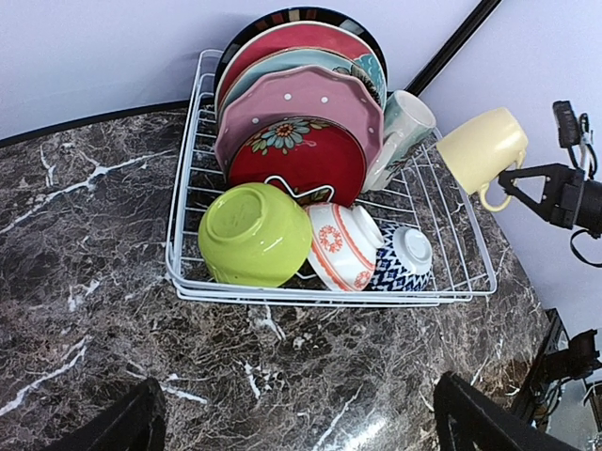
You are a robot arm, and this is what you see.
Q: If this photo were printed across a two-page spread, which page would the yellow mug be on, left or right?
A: Right.
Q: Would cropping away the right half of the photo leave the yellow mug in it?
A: No.
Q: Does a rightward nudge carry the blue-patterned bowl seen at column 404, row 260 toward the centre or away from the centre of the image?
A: Away from the centre.
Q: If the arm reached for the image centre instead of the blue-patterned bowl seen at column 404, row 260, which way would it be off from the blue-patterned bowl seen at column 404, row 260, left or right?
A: Left.
